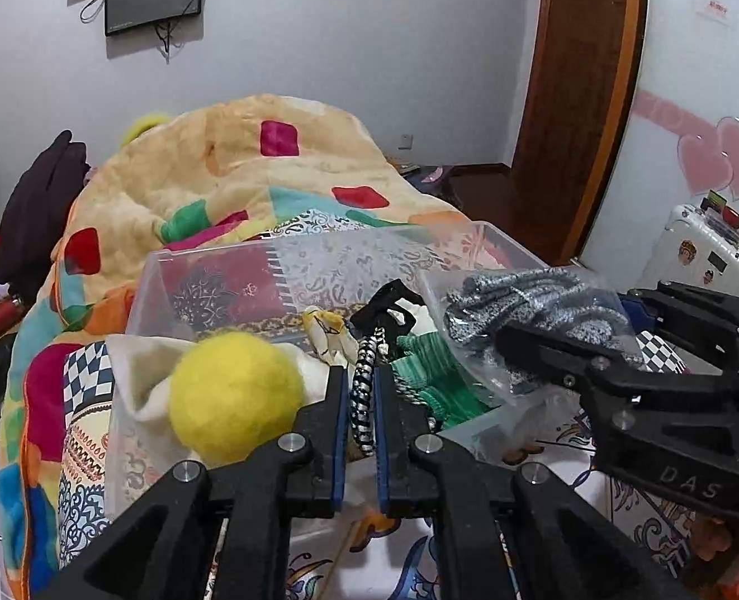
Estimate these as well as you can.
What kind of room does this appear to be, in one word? Bedroom
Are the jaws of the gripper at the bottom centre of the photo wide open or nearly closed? The gripper's jaws are nearly closed, with only a narrow gap between them.
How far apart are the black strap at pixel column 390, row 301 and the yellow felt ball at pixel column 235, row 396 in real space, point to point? 163 millimeters
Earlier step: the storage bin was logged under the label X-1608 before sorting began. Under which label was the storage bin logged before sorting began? X-1608
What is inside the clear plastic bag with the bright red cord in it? The cord is silvery grey, not red.
